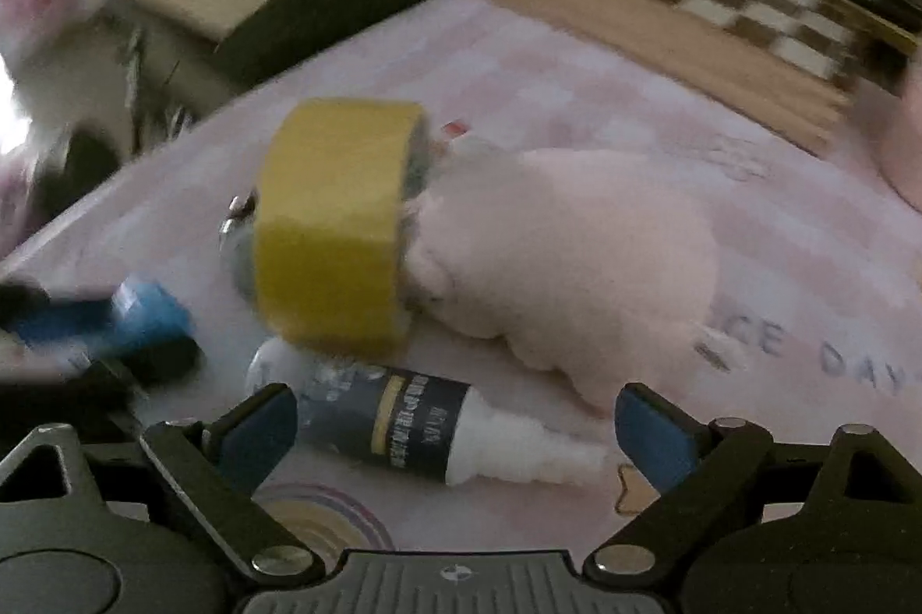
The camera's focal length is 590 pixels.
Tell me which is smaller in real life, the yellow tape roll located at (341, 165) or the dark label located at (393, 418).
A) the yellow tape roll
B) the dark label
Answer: B) the dark label
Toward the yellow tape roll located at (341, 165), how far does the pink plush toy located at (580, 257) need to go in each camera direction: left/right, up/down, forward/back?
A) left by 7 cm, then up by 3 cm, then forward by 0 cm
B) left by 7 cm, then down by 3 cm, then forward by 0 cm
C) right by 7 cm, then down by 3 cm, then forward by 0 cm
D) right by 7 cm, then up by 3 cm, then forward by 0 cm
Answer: A) left by 7 cm, then up by 3 cm, then forward by 0 cm
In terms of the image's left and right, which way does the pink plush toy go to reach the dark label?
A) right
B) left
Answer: B) left
